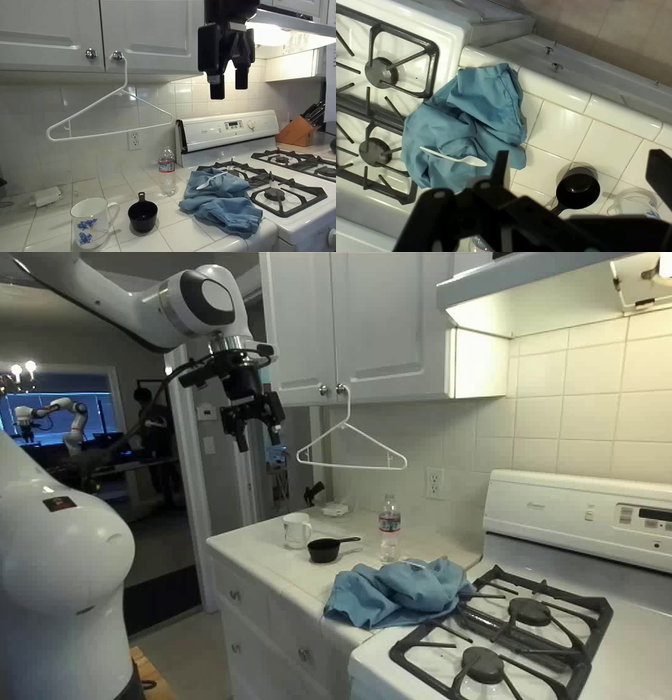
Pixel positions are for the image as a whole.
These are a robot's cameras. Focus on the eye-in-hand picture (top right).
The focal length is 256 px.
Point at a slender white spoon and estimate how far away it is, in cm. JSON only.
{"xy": [471, 160], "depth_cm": 55.2}
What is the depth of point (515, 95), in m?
0.527
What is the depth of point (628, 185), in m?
0.616
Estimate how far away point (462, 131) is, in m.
0.508
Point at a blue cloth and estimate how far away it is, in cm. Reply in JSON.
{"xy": [481, 105], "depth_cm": 53.4}
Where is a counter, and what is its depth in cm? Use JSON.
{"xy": [562, 130], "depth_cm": 57.3}
